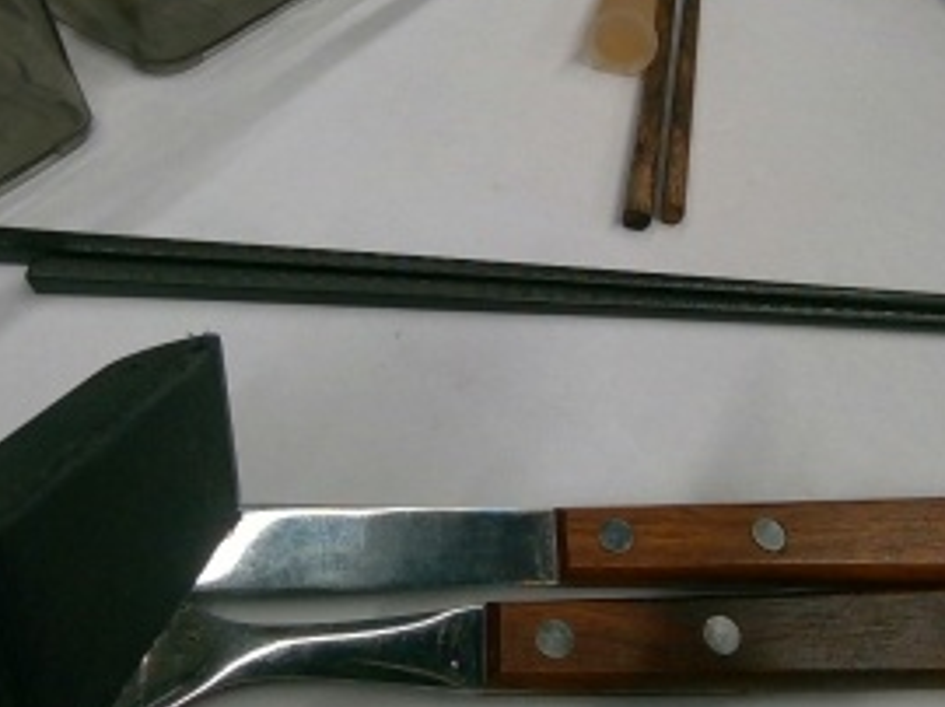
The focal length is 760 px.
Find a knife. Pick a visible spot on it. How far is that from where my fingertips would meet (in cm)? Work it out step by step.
Where the fingertips would meet: pixel (600, 361), depth ~ 11.4 cm
Knife: pixel (806, 544), depth ~ 13.0 cm
Ahead = object depth - fingertip depth = 13.0 - 11.4 = 1.6 cm
Right of the fingertips ~ 3.7 cm
Down from the fingertips ~ 3.2 cm
Straight-line distance = sqrt(ahead**2 + right**2 + down**2) = sqrt(1.6**2 + 3.7**2 + 3.2**2) = 5.1 cm
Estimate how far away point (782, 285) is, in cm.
17.8
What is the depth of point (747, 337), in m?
0.171
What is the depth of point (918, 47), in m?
0.260
